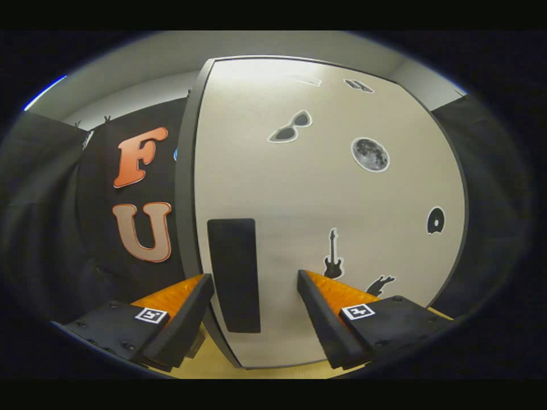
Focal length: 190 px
* **depth to point (133, 139):** 64 centimetres.
* **point (162, 105) depth from viewpoint:** 68 centimetres.
* **depth at point (122, 216):** 63 centimetres.
* **nearest pick (point (143, 243), point (151, 315)):** Point (151, 315).
* **point (176, 246) z distance from camera:** 63 centimetres.
* **point (134, 159) camera range:** 64 centimetres.
